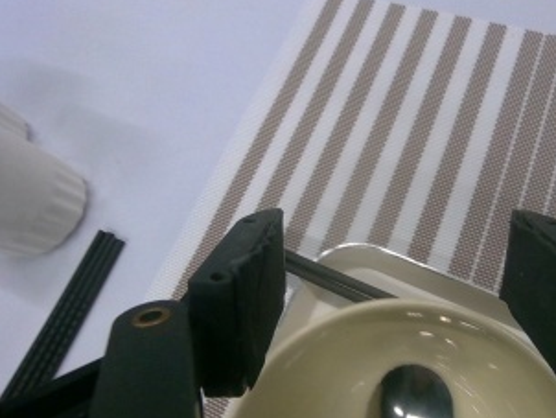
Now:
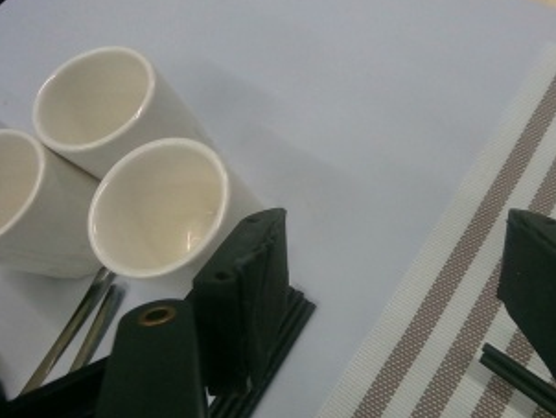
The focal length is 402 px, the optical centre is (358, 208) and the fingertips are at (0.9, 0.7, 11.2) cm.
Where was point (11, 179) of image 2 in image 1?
out of view
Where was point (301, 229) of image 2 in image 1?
[111, 182]
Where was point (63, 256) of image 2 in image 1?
out of view
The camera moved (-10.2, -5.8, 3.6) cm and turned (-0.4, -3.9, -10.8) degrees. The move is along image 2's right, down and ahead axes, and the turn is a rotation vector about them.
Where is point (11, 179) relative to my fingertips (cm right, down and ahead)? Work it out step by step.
Match in image 1: out of view, so can't triangulate
Depth by eye ≈ 21.4 cm
Right of the camera ≈ -18.7 cm
Down from the camera ≈ -1.6 cm
From the fingertips = (right, down, depth) - fingertips = (-18.7, -1.6, 21.4) - (0.9, 0.7, 11.2) = (-19.6, -2.3, 10.2) cm
Between the fingers? no
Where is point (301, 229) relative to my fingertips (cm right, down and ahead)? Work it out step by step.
Match in image 1: (111, 182)
Lens distortion: small
Corrected for the turn = (111, 182) rotated by (0.4, 3.9, 10.8) degrees = (156, 139)
Disparity in x = 156 - 301 = -145 px
Pixels from centre = 156 - 358 = -202 px
Depth = (focal length * move right - pixels from centre * move ahead) / disparity = (402 * (-10.2) - (-202) * 3.6) / (-145) = (-4100.4 - (-727.2)) / (-145) = -3373.2 / (-145) = 23.3 cm
Right of the camera = (x - centre x) * depth / focal length = (301 - 358) * 23.3 / 402 = -3.3 cm
Down from the camera = (y - centre y) * depth / focal length = (229 - 208) * 23.3 / 402 = 1.2 cm
From the fingertips = (right, down, depth) - fingertips = (-3.3, 1.2, 23.3) - (0.9, 0.7, 11.2) = (-4.2, 0.5, 12.1) cm
Between the fingers? no
